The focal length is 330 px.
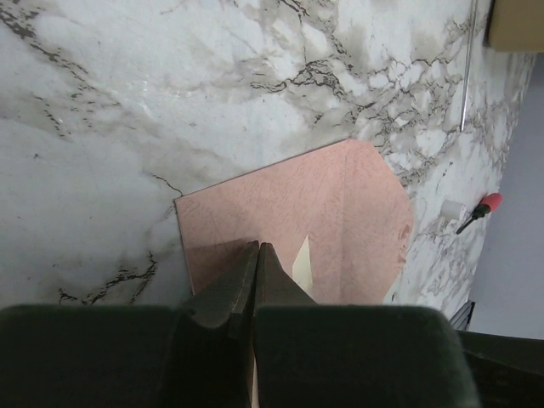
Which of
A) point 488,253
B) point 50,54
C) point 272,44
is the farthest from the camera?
point 488,253

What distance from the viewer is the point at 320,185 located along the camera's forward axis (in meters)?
0.182

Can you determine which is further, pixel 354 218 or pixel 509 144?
pixel 509 144

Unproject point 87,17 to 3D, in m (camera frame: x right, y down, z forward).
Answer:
(-0.049, -0.050, 0.086)

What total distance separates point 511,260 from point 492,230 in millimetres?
68

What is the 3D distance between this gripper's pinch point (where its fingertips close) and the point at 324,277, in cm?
7.7

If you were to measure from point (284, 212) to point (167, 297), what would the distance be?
0.221 feet

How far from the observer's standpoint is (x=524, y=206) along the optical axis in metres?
0.643

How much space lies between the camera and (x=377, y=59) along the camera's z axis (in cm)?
19.6

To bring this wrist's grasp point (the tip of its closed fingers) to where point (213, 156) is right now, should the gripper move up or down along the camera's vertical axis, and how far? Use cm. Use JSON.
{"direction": "up", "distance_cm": 3.8}

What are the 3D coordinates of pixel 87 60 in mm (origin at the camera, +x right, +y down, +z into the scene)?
(-50, -39, 88)

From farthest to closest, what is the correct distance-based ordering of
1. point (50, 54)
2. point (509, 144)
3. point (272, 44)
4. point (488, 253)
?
1. point (488, 253)
2. point (509, 144)
3. point (272, 44)
4. point (50, 54)

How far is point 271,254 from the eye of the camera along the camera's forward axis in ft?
0.417

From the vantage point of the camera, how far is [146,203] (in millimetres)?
111

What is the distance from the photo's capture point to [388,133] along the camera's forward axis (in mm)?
231

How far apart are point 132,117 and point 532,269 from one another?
0.789 m

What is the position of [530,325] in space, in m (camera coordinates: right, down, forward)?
(0.513, 0.234, 0.660)

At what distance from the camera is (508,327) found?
68.4 centimetres

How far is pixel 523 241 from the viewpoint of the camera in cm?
65.0

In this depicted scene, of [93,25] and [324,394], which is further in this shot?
[93,25]

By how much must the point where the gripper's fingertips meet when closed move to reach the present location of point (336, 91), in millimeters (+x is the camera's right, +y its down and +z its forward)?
(39, -80, 24)

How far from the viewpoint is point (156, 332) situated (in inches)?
1.29

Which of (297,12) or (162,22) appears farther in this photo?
(297,12)

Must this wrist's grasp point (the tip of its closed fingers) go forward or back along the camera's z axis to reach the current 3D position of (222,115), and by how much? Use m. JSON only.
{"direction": "back", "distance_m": 0.025}

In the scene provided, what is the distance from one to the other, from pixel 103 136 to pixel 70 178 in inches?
0.58

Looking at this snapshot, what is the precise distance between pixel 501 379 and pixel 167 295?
5.42 inches

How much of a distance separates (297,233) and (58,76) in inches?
4.88
